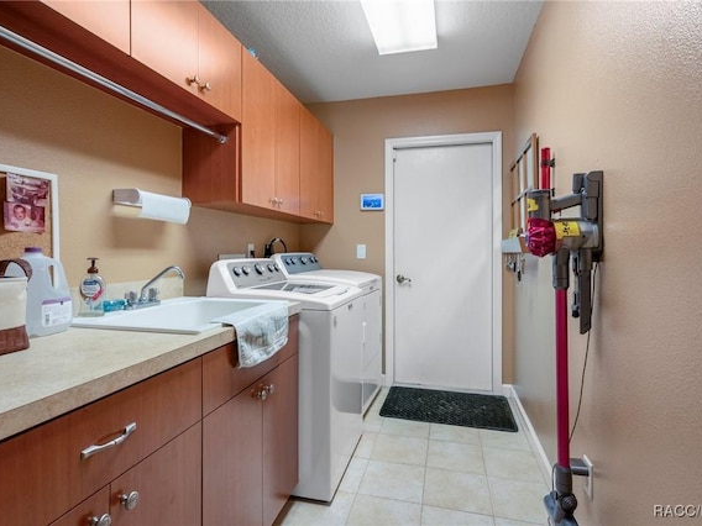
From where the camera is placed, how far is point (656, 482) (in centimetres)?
89

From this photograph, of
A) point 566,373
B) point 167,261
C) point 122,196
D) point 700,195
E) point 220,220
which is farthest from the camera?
point 220,220

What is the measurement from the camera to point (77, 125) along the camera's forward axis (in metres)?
1.32

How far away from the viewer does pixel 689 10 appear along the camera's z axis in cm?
78

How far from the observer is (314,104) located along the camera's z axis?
321cm

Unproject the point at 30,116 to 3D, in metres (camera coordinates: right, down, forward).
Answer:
(-1.01, -0.46, 1.17)

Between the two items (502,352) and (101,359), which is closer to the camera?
(101,359)

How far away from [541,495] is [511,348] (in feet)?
4.19

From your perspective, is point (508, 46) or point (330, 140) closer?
point (508, 46)

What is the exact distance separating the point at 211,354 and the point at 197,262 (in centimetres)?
103

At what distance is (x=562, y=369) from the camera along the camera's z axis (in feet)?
3.90

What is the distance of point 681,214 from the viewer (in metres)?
0.80

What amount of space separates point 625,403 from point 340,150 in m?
2.66

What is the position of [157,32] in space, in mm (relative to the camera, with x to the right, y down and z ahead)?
(-637, -759, 1231)

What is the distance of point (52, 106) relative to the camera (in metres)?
1.24

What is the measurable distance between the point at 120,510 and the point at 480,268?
8.82 feet

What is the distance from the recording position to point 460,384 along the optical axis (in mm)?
3007

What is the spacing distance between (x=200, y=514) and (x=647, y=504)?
1.14 metres

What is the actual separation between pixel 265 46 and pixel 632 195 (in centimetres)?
215

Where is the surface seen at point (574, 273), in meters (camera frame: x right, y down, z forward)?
(0.74, 0.03, 1.24)

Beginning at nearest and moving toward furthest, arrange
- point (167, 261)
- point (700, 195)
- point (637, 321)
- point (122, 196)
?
point (700, 195)
point (637, 321)
point (122, 196)
point (167, 261)

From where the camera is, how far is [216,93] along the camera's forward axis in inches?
60.7
